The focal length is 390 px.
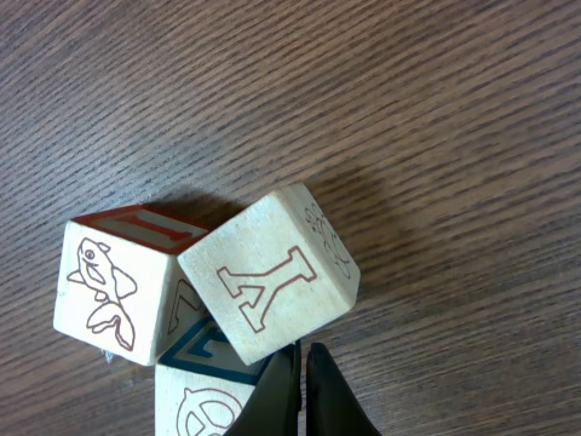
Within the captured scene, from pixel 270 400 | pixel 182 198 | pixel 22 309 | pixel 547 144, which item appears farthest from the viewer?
pixel 22 309

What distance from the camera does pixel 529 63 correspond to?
93mm

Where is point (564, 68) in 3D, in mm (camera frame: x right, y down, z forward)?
(66, -36, 91)

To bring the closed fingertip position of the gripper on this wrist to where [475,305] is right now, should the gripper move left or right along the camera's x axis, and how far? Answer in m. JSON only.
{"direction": "right", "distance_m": 0.048}

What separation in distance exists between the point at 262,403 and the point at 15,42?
133mm

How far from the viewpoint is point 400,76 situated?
0.100 m

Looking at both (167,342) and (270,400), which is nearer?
(270,400)

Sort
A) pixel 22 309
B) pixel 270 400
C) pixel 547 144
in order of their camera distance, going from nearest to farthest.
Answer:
pixel 270 400, pixel 547 144, pixel 22 309

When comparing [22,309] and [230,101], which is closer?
[230,101]

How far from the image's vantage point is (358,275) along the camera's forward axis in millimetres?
102

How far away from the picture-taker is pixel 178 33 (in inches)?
4.41

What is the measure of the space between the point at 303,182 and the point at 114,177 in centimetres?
6.0

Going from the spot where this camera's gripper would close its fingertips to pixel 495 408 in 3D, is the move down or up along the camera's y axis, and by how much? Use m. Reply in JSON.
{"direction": "down", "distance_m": 0.019}

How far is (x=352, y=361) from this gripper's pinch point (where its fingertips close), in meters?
0.028

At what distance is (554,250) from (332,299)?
6.2 centimetres

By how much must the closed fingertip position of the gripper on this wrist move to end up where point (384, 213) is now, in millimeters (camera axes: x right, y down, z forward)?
(23, -36, 12)

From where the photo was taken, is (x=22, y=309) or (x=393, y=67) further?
(x=22, y=309)

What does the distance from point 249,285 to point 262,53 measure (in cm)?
6.3

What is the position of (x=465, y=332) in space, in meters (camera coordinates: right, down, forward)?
(0.048, 0.032, 0.107)

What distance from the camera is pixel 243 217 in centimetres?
8.4

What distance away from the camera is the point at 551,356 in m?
0.103

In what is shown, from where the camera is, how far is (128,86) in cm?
11.8

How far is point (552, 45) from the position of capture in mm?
91

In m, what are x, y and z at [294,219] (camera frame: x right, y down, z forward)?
(0.001, 0.000, 0.083)

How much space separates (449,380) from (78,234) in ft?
0.349

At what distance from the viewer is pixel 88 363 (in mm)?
139

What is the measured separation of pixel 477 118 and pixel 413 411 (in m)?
0.085
